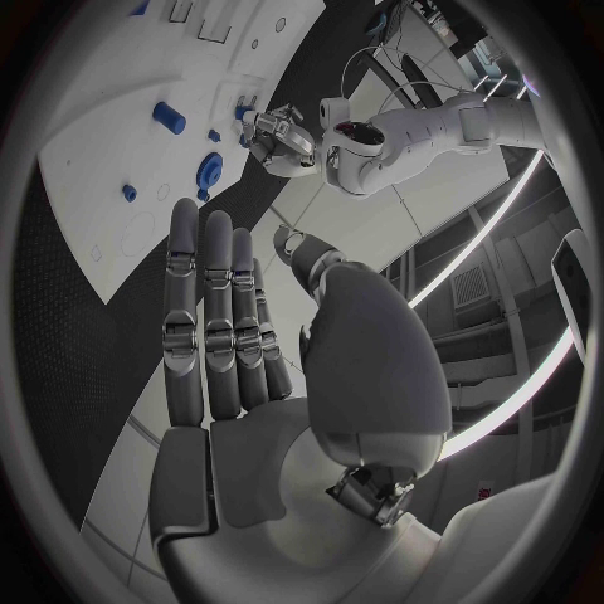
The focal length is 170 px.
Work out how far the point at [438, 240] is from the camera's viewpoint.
It's about 2.886 metres away.
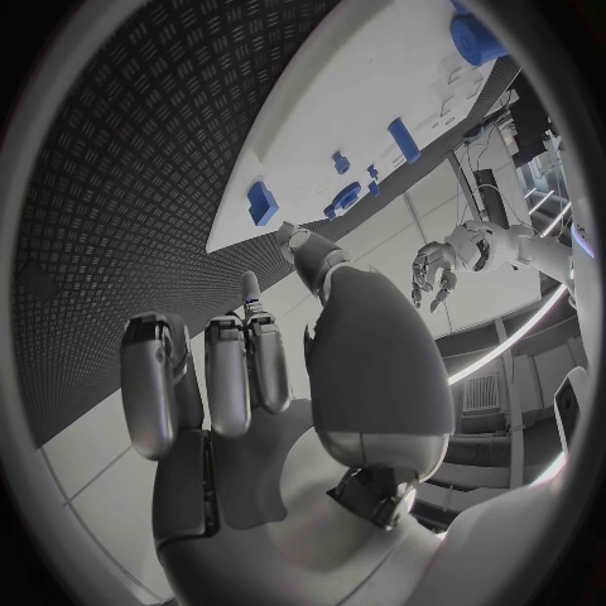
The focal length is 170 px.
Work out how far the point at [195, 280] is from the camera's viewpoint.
It's about 0.227 metres away.
